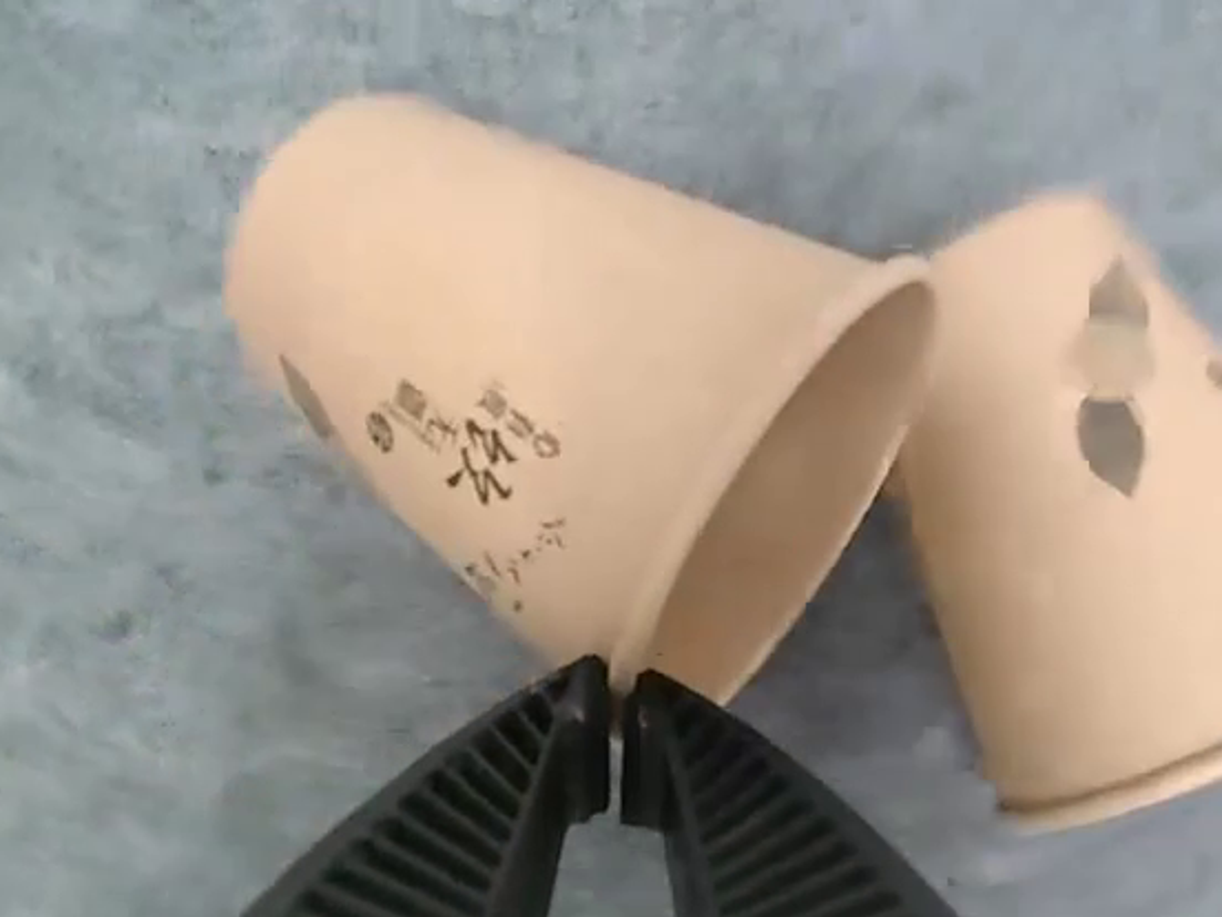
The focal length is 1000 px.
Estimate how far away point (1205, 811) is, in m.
0.203
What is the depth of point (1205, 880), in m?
0.200
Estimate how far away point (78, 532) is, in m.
0.179
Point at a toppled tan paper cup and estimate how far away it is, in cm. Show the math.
Position in the image: (1147, 574)
Opposite edges: (1032, 205), (1217, 778)
Size in pixels = √((1217 - 1032)² + (778 - 205)²) = 602 px
Real size ≈ 9.8 cm
Depth = focal length × real size / size in pixels = 1000 × 9.8 / 602 = 16.3 cm
